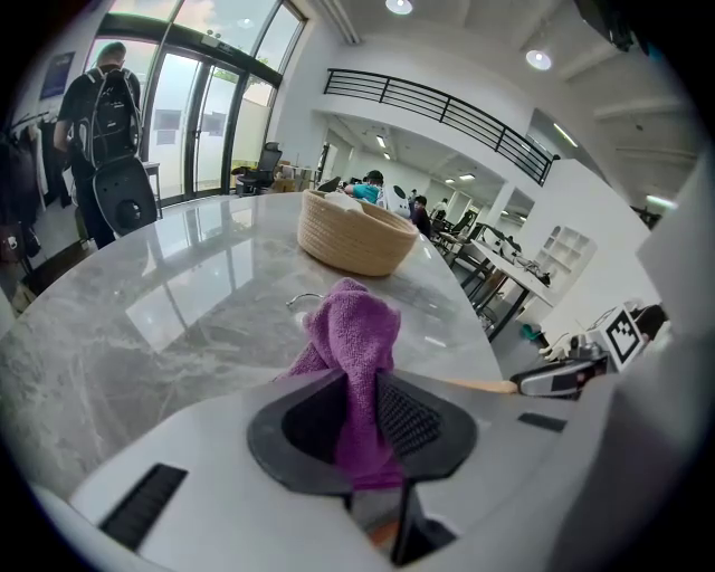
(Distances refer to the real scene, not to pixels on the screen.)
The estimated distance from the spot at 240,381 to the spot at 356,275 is 21.4 centimetres.
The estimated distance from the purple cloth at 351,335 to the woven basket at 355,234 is 16.4 centimetres.
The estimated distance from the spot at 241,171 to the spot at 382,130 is 385.6 centimetres.
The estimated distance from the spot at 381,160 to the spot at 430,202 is 231.6 centimetres.
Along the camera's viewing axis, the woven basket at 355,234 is 22.9 centimetres out.
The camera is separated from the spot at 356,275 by 27.7 centimetres.
